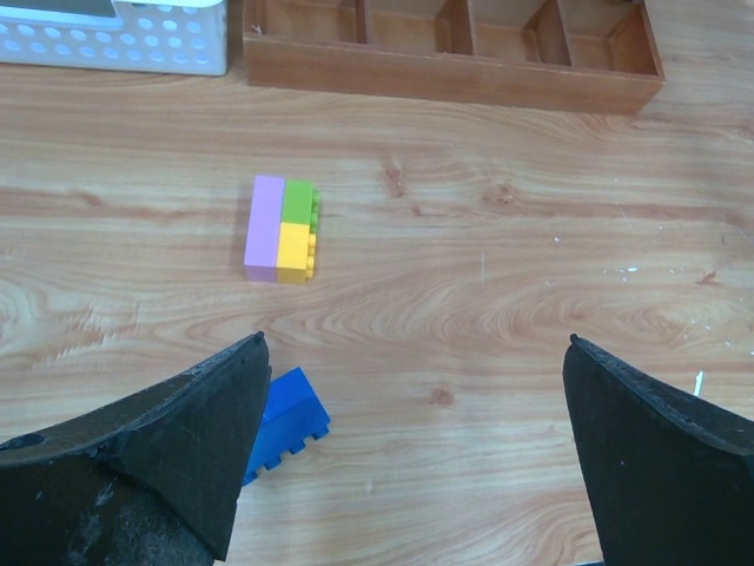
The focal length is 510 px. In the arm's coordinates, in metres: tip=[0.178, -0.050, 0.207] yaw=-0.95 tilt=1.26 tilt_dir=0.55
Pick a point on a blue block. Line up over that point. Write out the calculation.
Blue block: at (296, 418)
Going straight down, the gripper lands at: (349, 418)
Offset right in the picture: about -0.035 m
Offset up in the picture: about -0.004 m
Picture right, in the arm's axes = (cos(yaw), sin(yaw)) = (cos(-0.95), sin(-0.95)) = (0.582, -0.813)
Picture up, in the arm's axes = (-sin(yaw), cos(yaw)) = (0.813, 0.582)
Move = offset right * picture right + offset up * picture up = -0.035 * (0.582, -0.813) + (-0.004) * (0.813, 0.582) = (-0.024, 0.026) m
New position = tip + move = (0.178, -0.050) + (-0.024, 0.026) = (0.154, -0.024) m
Distance to move = sqrt((-0.024)^2 + 0.026^2) = 0.035 m
Lined up before the move (within 0.02 m)? 0.035 >= 0.02, so no
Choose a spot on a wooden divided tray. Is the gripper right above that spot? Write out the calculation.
Wooden divided tray: at (369, 53)
Going straight down, the gripper lands at: (349, 418)
Offset right in the picture: about -0.006 m (measured in the arm's xy plane; from this camera angle, the point appears right of the landing spot)
Offset up in the picture: about 0.256 m
Picture right, in the arm's axes = (cos(yaw), sin(yaw)) = (cos(-0.95), sin(-0.95)) = (0.582, -0.813)
Picture up, in the arm's axes = (-sin(yaw), cos(yaw)) = (0.813, 0.582)
Move = offset right * picture right + offset up * picture up = -0.006 * (0.582, -0.813) + 0.256 * (0.813, 0.582) = (0.205, 0.154) m
New position = tip + move = (0.178, -0.050) + (0.205, 0.154) = (0.383, 0.104) m
Distance to move = sqrt(0.205^2 + 0.154^2) = 0.256 m
Lined up (within 0.02 m)? 0.256 >= 0.02, so no
